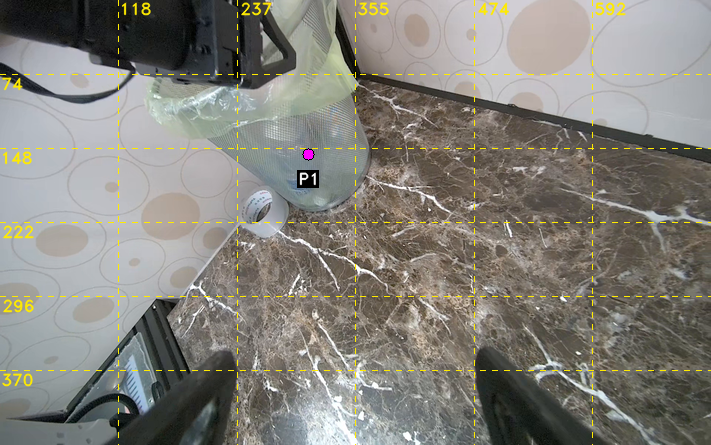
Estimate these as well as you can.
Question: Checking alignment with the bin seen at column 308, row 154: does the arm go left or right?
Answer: left

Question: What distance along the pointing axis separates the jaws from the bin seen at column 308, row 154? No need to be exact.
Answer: approximately 32cm

